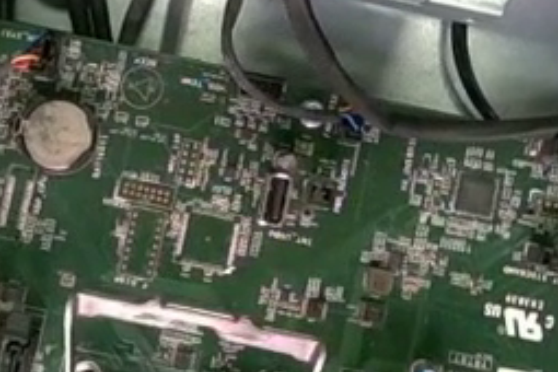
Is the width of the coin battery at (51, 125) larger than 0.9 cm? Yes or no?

Yes.

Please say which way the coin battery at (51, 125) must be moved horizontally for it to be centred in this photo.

Right.

